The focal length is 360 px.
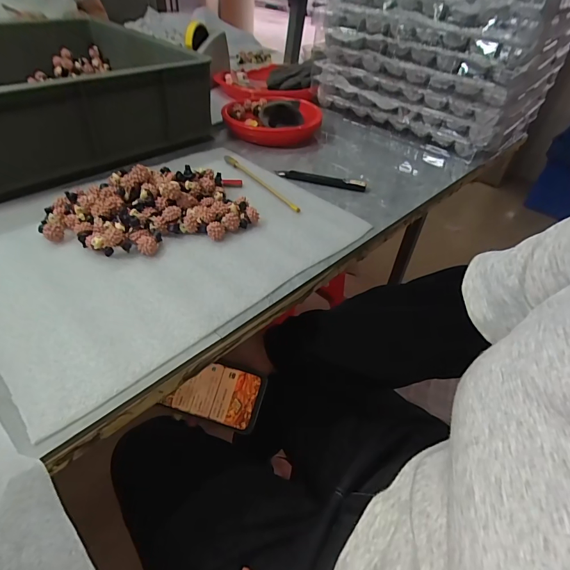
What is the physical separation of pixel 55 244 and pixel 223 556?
366mm

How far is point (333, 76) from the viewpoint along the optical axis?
0.759 m

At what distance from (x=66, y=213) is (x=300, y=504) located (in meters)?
0.419

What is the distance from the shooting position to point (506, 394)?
196 mm

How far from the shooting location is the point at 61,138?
0.482 m

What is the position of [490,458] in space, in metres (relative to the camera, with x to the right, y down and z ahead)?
(0.104, 0.088, 0.183)

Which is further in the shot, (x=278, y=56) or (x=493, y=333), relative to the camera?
(x=278, y=56)

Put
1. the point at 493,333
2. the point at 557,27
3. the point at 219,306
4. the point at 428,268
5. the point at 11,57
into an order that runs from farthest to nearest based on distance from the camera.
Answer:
the point at 428,268, the point at 11,57, the point at 557,27, the point at 219,306, the point at 493,333

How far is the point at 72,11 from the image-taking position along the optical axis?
3.978 feet

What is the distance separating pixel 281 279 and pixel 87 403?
0.685 feet

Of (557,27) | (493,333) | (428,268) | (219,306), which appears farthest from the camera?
(428,268)

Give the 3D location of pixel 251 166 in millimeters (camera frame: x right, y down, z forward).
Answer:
(-53, -186, 572)

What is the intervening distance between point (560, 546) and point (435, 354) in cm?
21.3

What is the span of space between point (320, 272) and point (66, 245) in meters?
0.286

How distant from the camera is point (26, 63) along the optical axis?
73.1 centimetres

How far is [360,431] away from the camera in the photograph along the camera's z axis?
16.96 inches

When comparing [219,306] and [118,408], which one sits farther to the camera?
[219,306]

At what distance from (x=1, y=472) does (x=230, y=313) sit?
19.5 centimetres

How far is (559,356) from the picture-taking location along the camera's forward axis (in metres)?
0.183

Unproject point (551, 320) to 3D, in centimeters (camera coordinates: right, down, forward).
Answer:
(14.8, 2.0, 20.2)

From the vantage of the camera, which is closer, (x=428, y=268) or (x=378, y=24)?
(x=378, y=24)

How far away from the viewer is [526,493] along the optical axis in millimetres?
158

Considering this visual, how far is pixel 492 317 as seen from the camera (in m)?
0.268
